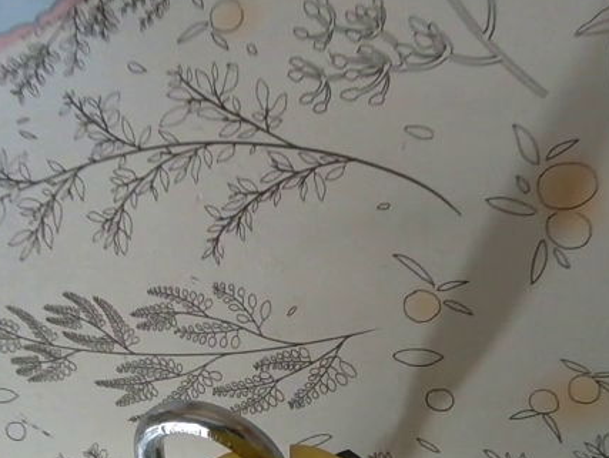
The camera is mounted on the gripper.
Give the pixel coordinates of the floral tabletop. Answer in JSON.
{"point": [404, 141]}
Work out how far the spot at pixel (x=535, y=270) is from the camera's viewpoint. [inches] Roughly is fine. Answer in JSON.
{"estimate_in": 5}
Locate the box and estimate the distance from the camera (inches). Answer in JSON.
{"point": null, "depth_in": null}
